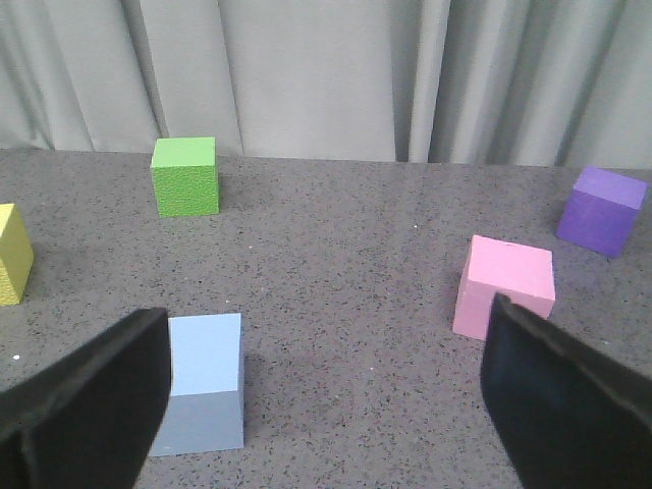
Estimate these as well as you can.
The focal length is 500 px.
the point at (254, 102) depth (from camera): 61.0 cm
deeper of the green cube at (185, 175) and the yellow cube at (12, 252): the green cube
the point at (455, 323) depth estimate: 40.4 cm
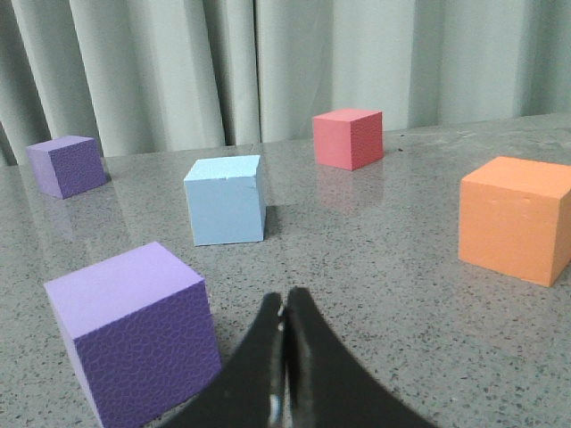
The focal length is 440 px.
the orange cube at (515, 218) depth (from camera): 27.8 cm
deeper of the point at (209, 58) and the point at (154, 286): the point at (209, 58)
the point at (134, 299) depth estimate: 20.3 cm
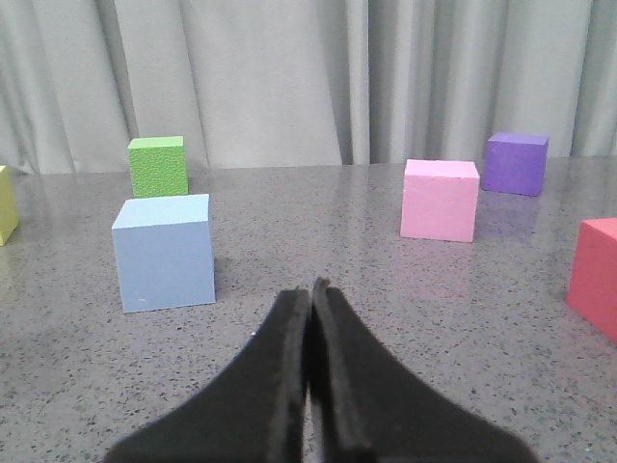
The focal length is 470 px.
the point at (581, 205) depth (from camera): 50.6 cm
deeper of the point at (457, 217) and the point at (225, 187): the point at (225, 187)
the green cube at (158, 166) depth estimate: 54.7 cm
